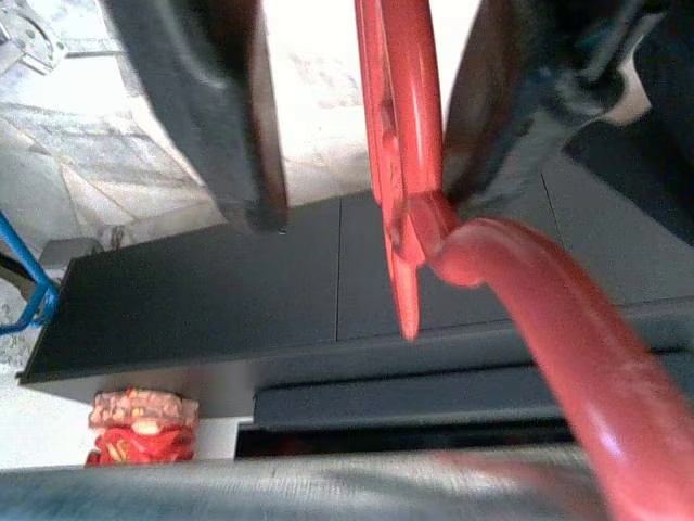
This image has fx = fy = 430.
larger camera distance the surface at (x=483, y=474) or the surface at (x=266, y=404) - The surface at (x=266, y=404).
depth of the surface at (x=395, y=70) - 8 cm.
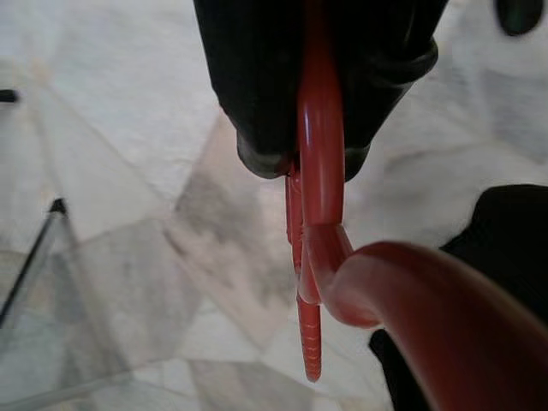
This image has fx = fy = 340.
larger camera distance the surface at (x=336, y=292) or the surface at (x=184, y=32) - The surface at (x=184, y=32).
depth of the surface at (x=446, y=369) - 4 cm.
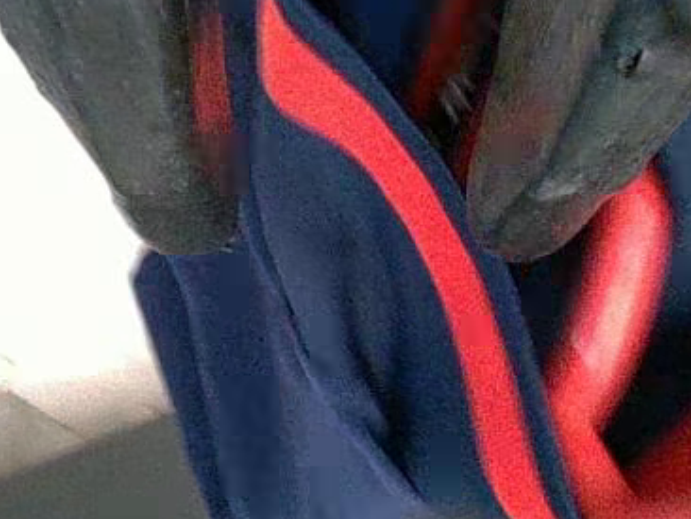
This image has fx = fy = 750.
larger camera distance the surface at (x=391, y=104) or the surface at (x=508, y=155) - The surface at (x=391, y=104).
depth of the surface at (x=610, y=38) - 6 cm.
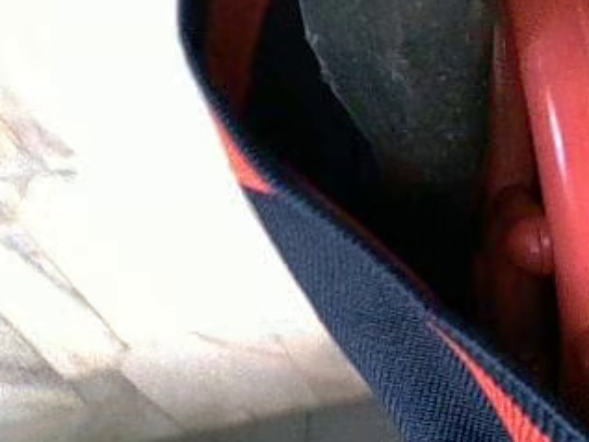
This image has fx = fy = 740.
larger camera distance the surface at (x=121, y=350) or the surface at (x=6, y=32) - The surface at (x=121, y=350).
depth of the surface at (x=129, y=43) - 89 cm.
